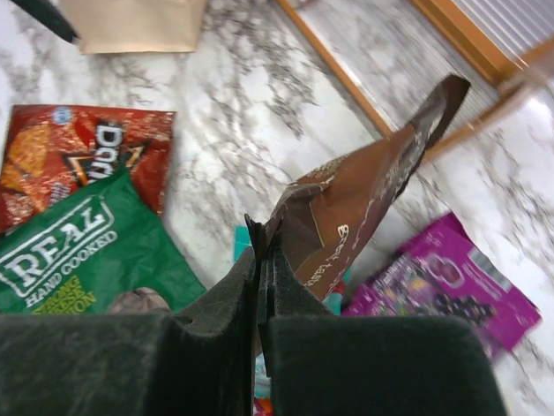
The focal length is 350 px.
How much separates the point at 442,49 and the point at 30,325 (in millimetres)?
572

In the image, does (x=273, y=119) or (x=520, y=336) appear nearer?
(x=520, y=336)

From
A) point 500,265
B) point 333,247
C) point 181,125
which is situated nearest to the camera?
point 333,247

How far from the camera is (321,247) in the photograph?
0.181 metres

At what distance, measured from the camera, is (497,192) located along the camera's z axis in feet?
1.387

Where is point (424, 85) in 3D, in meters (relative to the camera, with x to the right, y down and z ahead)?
(0.201, -0.167, 0.470)

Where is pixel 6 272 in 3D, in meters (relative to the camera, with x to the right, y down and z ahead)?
(-0.293, 0.070, 0.373)

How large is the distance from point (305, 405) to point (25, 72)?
61.6 cm

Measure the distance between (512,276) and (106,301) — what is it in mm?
450

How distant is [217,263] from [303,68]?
0.949ft

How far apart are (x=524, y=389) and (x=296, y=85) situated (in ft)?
1.447

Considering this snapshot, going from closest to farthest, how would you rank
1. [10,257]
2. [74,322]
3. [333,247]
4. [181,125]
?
[74,322]
[333,247]
[10,257]
[181,125]

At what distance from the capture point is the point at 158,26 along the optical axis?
45.4 cm

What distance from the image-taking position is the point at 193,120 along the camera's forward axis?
18.07 inches

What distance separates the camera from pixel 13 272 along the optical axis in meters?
0.376

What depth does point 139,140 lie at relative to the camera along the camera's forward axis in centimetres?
42.4

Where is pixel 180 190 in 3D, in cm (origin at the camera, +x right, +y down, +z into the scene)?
(-11.9, -2.2, 42.9)

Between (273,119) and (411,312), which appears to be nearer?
(411,312)

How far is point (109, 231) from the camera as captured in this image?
37.5 centimetres

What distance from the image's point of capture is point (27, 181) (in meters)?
0.389

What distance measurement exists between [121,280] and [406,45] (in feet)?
1.579

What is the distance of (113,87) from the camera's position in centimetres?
47.6

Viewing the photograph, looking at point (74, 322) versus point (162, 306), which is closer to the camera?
point (74, 322)
